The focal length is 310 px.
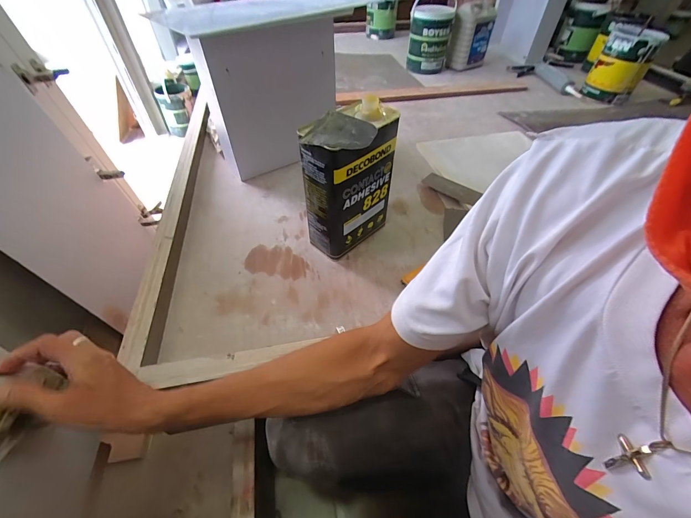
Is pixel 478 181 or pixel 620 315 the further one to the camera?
pixel 478 181

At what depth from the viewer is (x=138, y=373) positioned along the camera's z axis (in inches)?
16.72

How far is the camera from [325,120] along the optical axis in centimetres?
48.7

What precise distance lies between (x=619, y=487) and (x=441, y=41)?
5.691 feet

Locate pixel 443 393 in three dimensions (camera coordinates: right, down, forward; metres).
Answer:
(0.131, 0.181, 0.415)

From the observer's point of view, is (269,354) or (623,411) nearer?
(623,411)

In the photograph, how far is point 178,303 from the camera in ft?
1.812

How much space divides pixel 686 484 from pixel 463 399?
11.53 inches

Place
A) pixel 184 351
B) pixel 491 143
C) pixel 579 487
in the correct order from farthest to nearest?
pixel 491 143 → pixel 184 351 → pixel 579 487

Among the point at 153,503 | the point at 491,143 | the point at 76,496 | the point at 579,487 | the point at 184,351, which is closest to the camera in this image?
the point at 579,487

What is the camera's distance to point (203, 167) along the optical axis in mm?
834

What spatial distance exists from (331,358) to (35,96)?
953mm

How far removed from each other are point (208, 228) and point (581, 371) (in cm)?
68.1

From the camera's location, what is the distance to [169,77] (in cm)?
164.7

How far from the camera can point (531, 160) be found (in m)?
0.224

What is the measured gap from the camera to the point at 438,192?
0.764 m

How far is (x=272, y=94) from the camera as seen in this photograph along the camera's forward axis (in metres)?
0.929

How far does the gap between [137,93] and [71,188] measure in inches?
40.43

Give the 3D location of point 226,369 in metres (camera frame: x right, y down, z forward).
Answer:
(-0.165, 0.154, 0.430)

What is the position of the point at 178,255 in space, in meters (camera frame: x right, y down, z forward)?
(-0.329, -0.006, 0.609)

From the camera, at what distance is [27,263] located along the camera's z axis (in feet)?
2.021

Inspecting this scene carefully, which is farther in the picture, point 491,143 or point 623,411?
point 491,143

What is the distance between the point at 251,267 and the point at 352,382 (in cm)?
34.8
